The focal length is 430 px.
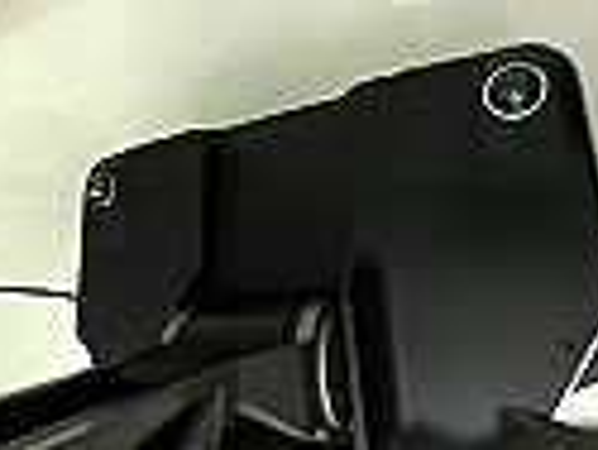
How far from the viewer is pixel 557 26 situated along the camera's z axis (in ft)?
2.129

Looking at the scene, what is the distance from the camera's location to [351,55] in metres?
0.792

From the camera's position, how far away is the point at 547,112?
0.397m

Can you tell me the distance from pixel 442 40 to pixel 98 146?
0.797 metres

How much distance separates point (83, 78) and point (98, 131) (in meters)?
0.152

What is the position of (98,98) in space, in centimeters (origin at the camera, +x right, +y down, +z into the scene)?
(-48.8, -30.9, 104.5)

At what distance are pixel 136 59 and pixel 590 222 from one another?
38.02 inches

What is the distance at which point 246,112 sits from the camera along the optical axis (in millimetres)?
870

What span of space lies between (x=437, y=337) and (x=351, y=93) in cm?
27.2

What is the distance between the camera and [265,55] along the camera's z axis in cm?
86.2

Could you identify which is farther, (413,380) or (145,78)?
(145,78)

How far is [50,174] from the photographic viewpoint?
110.2 cm

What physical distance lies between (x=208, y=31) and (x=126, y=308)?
630 millimetres

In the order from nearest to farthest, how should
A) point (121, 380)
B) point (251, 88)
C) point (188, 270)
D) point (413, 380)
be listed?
point (121, 380), point (413, 380), point (188, 270), point (251, 88)

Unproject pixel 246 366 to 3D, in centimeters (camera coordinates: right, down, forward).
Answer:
(-3.9, 10.5, 32.2)

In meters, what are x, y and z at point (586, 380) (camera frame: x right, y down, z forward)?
(0.243, 0.132, 0.367)

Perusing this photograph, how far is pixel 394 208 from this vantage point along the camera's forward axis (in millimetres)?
436

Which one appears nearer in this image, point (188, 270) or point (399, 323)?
point (399, 323)

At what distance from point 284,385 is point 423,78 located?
328 mm

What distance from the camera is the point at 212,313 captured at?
1.427ft

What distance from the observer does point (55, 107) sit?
1.111 metres

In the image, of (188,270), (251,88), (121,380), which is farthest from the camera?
(251,88)

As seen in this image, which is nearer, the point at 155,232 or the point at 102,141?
the point at 155,232
